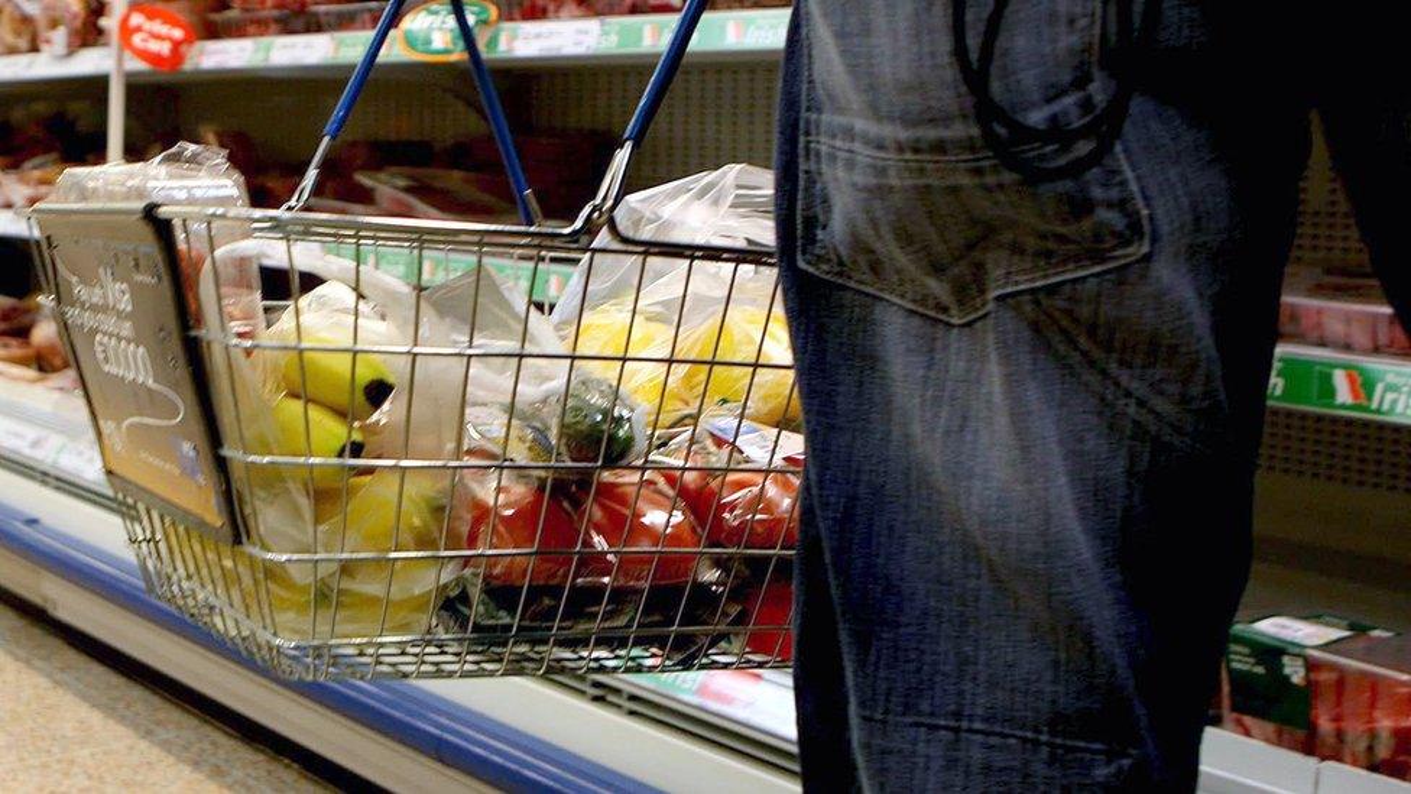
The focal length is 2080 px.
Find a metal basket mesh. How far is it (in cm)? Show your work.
Location: (505, 464)
Opposite edges: (129, 499), (800, 470)
Size in pixels = sqrt((800 - 129)^2 + (499 - 470)^2) = 672 px
Actual size ≈ 36.7 cm
Depth = focal length * actual size / size in pixels = 2080 * 36.7 / 672 = 113.6 cm
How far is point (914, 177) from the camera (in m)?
0.90
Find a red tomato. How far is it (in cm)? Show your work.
Location: (639, 530)
Opposite edges: (597, 482), (685, 582)
Size in pixels = sqrt((685 - 597)^2 + (582 - 482)^2) = 133 px
Actual size ≈ 7.3 cm
Depth = focal length * actual size / size in pixels = 2080 * 7.3 / 133 = 114.2 cm
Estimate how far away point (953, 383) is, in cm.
90.6
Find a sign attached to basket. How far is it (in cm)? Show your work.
Location: (138, 360)
Opposite edges: (86, 213), (216, 537)
Size in pixels = sqrt((216 - 86)^2 + (537 - 213)^2) = 349 px
Actual size ≈ 19.2 cm
Depth = focal length * actual size / size in pixels = 2080 * 19.2 / 349 = 114.4 cm
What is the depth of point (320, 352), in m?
1.12
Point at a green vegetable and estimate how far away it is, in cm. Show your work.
Location: (597, 423)
Opposite edges: (589, 376), (605, 464)
Size in pixels = sqrt((605 - 589)^2 + (464 - 376)^2) = 89 px
Actual size ≈ 4.8 cm
Depth = focal length * actual size / size in pixels = 2080 * 4.8 / 89 = 112.2 cm
